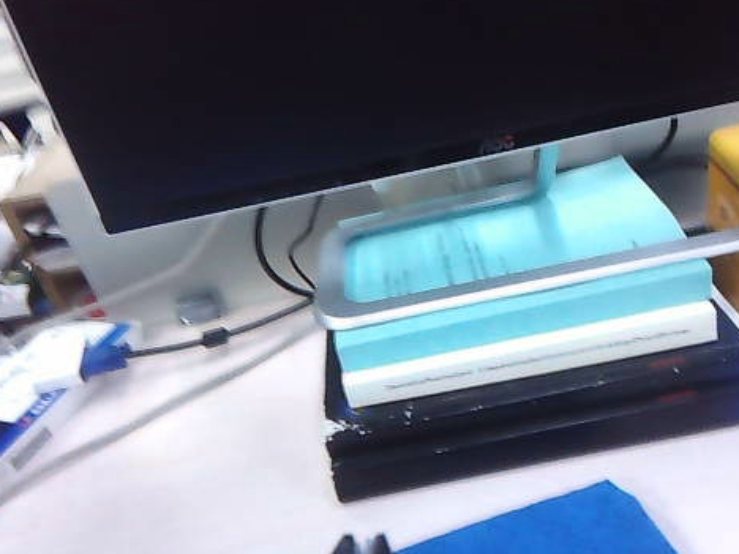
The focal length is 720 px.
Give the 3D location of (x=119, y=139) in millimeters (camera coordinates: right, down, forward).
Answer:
(-156, -86, 466)

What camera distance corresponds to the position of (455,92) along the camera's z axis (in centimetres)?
45.4

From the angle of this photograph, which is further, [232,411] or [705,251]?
[232,411]

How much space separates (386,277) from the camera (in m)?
0.532

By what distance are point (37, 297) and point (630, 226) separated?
0.598 m

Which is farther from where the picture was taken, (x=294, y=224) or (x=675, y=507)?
(x=294, y=224)

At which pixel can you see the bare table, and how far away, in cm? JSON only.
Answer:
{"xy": [153, 518], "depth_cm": 51.9}

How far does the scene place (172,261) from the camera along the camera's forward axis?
0.706 m

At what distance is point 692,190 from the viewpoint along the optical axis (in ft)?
2.237

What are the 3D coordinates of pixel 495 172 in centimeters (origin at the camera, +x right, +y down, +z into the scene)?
(10.8, -9.0, 61.2)

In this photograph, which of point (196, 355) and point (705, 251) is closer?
point (705, 251)

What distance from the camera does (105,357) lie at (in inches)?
25.65

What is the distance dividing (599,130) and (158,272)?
17.29 inches

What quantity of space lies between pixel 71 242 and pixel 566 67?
0.479 metres

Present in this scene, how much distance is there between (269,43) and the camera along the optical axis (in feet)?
1.425

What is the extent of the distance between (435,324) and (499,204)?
0.522 feet

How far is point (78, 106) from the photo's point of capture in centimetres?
45.5

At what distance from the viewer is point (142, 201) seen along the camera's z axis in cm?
48.8
